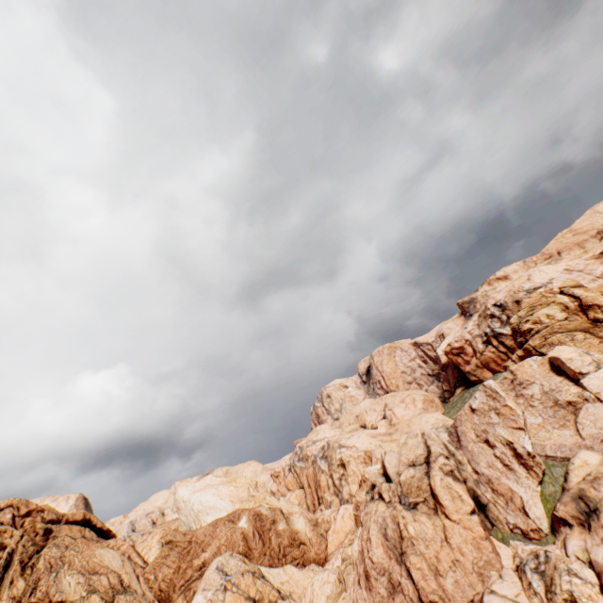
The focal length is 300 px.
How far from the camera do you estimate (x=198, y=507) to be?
51.2 meters

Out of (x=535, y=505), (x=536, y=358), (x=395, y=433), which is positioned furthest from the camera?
(x=395, y=433)

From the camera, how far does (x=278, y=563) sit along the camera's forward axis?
40.1 m

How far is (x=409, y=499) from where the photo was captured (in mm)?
21797

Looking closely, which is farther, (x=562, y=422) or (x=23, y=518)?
(x=23, y=518)

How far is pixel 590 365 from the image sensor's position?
19.0 m

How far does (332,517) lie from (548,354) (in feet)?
154

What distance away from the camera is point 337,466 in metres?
64.7

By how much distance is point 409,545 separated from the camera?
20.0 meters

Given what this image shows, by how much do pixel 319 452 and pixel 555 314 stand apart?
61670 millimetres

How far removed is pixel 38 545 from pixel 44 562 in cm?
338

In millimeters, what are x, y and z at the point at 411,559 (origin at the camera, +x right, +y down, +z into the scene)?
(7196, 16893, 19766)

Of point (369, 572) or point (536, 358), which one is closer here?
point (369, 572)

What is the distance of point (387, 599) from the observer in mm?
19438

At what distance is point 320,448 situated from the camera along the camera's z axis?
72125mm

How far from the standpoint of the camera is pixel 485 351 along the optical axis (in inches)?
2749

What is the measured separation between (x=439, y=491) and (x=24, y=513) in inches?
1774

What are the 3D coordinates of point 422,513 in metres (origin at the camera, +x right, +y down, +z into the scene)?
(8.43, 14.72, 20.98)

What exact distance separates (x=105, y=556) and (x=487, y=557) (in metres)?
40.0

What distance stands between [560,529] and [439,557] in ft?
22.5

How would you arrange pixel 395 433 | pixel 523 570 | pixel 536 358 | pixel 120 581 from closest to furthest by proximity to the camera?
pixel 523 570 < pixel 536 358 < pixel 120 581 < pixel 395 433

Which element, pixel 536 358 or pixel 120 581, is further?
pixel 120 581

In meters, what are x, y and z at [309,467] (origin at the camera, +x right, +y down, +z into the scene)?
(1.94, 40.20, 72.88)
